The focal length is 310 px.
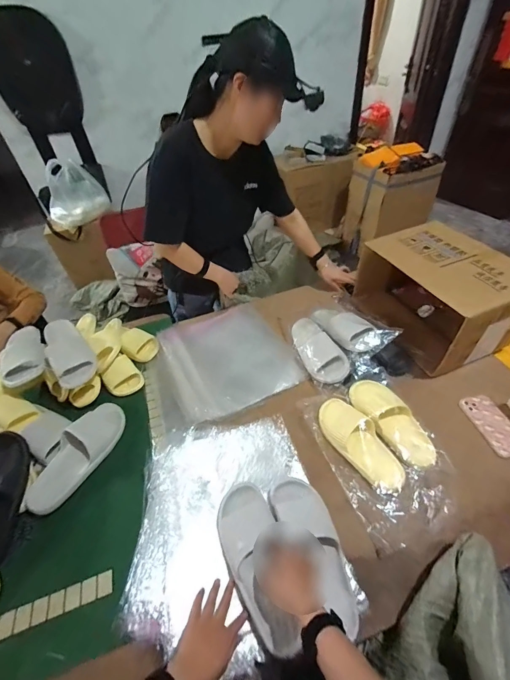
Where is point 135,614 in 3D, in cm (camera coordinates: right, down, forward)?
(-21.2, 48.9, 55.9)

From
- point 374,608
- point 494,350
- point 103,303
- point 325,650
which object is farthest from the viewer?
point 103,303

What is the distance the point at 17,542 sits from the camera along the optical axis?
67.0 centimetres

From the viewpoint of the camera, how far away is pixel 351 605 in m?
0.557

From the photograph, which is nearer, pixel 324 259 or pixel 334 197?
pixel 324 259

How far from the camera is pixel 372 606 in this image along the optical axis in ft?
1.890

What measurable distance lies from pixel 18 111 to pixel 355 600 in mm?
2667

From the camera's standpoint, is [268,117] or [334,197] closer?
[268,117]

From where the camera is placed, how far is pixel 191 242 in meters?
0.987

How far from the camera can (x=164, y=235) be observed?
3.027 feet

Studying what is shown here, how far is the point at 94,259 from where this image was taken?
7.069ft

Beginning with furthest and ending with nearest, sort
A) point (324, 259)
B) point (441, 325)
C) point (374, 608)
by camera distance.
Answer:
1. point (324, 259)
2. point (441, 325)
3. point (374, 608)

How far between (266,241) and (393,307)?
137.3 cm

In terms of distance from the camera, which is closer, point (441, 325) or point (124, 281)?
point (441, 325)

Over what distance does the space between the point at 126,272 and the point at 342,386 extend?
3.768 ft

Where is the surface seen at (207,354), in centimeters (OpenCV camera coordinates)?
(-16.4, 5.0, 107.7)

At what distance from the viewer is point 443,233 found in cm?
91.9

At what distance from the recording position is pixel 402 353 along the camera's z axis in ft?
2.938

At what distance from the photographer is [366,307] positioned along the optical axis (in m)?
1.095

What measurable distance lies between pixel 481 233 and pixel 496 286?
1.953 metres

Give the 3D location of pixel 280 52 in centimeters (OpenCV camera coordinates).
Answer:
(5.8, -64.2, 70.3)

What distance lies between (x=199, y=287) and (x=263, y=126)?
0.549m

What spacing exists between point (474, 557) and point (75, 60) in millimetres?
2697
